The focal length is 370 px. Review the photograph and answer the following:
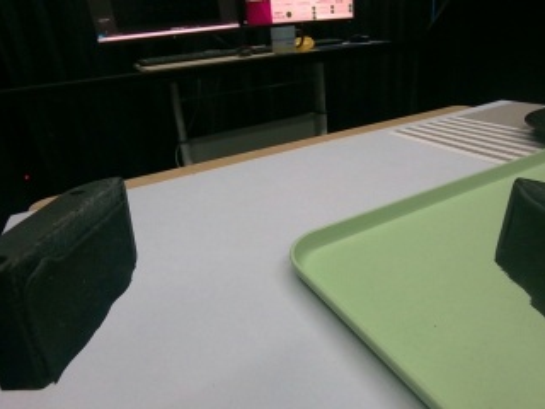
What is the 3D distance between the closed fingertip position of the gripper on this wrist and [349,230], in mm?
191

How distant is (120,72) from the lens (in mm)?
1859

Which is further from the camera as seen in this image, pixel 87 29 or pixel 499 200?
pixel 87 29

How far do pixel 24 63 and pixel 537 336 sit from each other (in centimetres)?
215.1

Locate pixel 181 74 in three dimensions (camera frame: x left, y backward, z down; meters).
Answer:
(0.289, -1.190, -0.415)

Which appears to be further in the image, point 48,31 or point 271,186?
point 48,31

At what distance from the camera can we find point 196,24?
140.2cm

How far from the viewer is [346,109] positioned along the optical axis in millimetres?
2126

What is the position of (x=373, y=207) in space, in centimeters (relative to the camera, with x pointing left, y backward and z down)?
(-9.6, -34.4, 0.2)

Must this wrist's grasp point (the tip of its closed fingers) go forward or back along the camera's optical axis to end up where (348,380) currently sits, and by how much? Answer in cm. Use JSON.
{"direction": "forward", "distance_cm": 6.8}

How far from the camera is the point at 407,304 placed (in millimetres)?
219

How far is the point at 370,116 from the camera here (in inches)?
85.97

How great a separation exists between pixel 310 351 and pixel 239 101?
1961mm

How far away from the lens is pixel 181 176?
0.479 m

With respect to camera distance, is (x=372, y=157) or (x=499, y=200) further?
(x=372, y=157)

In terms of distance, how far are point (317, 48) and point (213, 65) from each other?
0.436 metres

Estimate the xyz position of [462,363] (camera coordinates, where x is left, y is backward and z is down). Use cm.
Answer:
(-9.3, -17.6, 7.8)

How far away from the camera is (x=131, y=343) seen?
219mm

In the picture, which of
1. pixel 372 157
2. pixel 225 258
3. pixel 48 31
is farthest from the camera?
pixel 48 31

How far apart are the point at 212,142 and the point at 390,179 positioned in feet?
4.599

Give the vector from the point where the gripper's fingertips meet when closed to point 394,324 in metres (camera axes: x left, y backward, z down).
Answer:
(-0.054, -0.094, 0.066)

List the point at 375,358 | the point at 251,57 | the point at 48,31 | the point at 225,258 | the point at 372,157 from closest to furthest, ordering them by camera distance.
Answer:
the point at 375,358 < the point at 225,258 < the point at 372,157 < the point at 251,57 < the point at 48,31

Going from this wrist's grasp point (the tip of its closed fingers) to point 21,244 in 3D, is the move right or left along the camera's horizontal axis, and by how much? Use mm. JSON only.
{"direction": "left", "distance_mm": 55}

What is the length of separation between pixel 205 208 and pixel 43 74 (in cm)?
184.4

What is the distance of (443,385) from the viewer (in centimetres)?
16.7

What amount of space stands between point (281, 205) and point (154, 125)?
1820 mm

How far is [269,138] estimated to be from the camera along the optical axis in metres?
1.747
